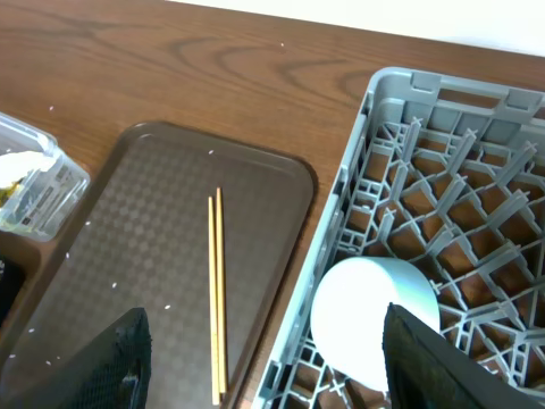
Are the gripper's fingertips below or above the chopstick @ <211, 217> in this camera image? Below.
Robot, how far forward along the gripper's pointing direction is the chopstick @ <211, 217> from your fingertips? 35.1 centimetres.
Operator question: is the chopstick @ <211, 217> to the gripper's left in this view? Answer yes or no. Yes.
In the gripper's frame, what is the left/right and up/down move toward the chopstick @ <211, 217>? 7.7 centimetres to the left, 14.3 centimetres down.
